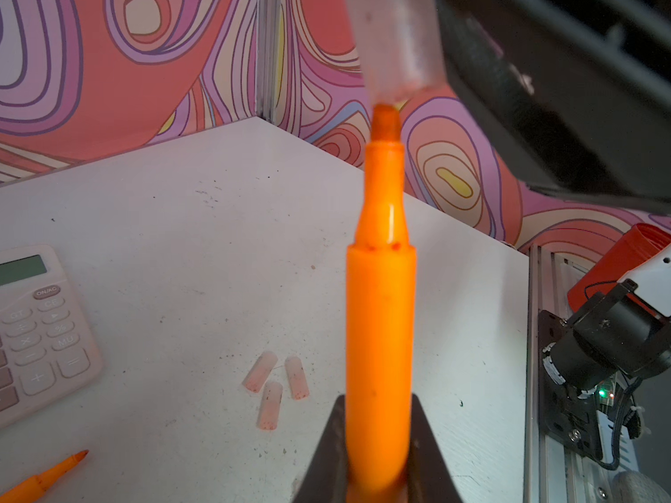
Input: From where this photo was taken, how far away is point (587, 388) in cm?
Output: 34.2 centimeters
Input: If I'm looking through this camera, how far away is point (434, 138) in cm?
Output: 62.0 centimeters
Input: More than 12 centimeters between the camera and point (244, 436)? Yes or no?
Output: yes
Input: Depth of point (280, 30) from the viewer in cm?
Output: 69.7 centimeters
Input: what's the real distance point (268, 278) to point (267, 321)
Measure in cm.
Output: 6.4 centimeters
Input: Checking: how far is point (268, 278) from my camera right now in cm?
Output: 41.4 centimeters
Input: How far is point (267, 321) from me, looking through this camera in cm?
Output: 36.8 centimeters
Input: How far away from the viewer does point (86, 460) sit in cm?
Output: 25.9 centimeters
